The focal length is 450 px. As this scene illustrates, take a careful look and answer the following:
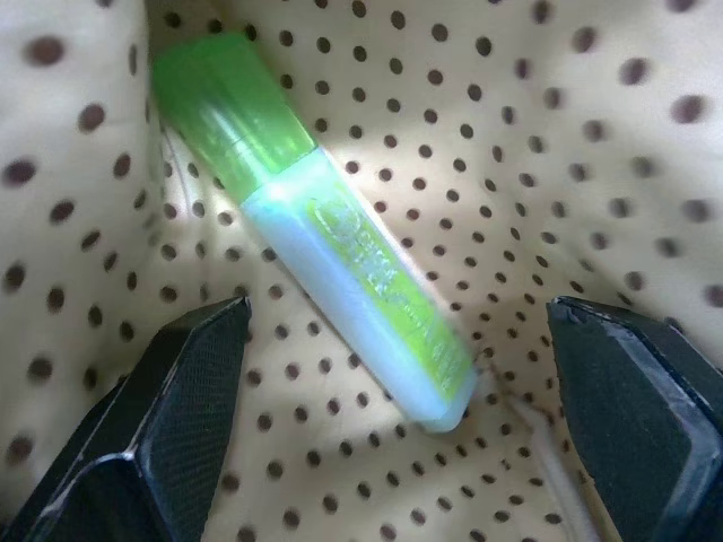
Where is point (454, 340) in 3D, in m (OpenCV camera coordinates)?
(0.027, 0.019, 0.121)

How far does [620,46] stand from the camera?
7.3 centimetres

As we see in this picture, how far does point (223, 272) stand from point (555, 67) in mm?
80

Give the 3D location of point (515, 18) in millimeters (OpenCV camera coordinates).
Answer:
(31, -48, 85)

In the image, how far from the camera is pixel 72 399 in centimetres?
7.7

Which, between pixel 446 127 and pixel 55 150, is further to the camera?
pixel 446 127

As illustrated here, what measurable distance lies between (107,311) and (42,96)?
1.27 inches

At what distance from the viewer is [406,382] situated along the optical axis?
0.374ft

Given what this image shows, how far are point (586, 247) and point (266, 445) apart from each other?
0.264 feet

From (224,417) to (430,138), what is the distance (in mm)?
79

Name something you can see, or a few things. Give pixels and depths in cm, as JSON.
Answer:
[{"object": "green marker", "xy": [318, 230], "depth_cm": 10.1}]

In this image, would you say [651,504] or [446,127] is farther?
[446,127]

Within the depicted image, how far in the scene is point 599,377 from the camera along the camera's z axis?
74 millimetres

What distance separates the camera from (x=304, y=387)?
0.350ft

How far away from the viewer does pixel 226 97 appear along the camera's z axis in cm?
8.6

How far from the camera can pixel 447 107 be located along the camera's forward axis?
0.105m

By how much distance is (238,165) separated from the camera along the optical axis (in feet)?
0.311
